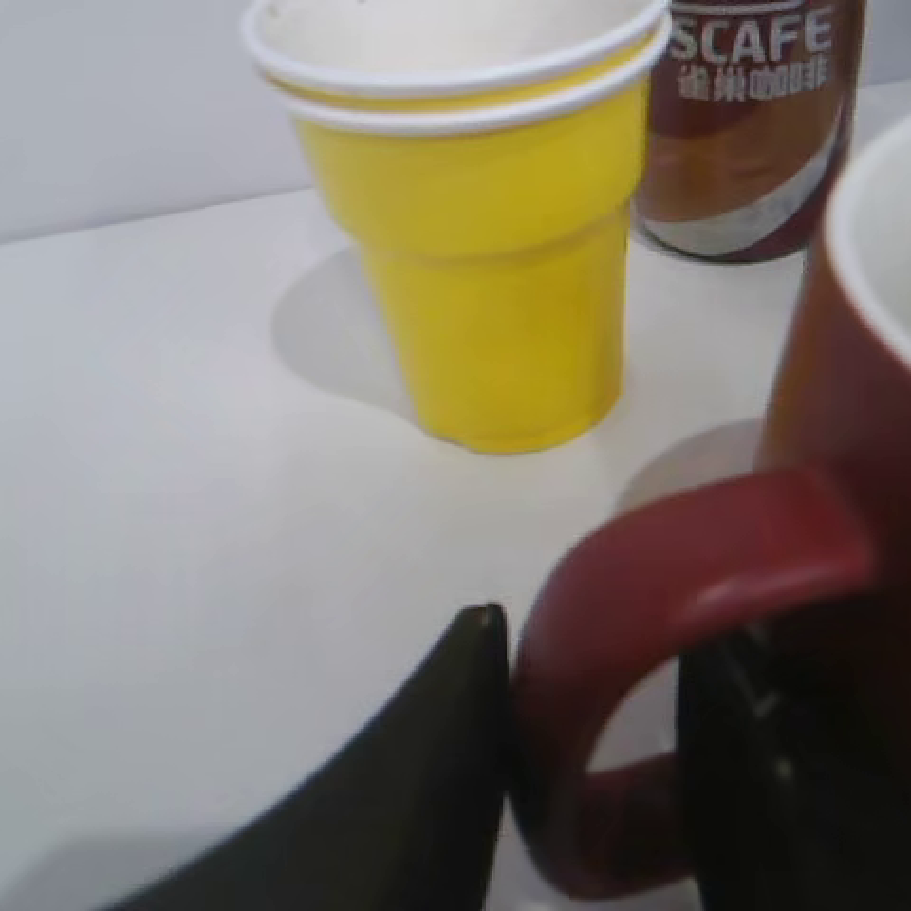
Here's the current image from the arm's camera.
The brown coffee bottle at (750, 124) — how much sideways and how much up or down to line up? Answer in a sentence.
38 millimeters to the right and 63 millimeters up should do it.
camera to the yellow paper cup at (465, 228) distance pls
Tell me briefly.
I'd estimate 151 millimeters.
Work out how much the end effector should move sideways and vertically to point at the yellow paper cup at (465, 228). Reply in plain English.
20 millimeters to the left and 51 millimeters up in the gripper's own frame.
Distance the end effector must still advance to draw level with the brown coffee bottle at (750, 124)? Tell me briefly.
That'd be 126 millimeters.
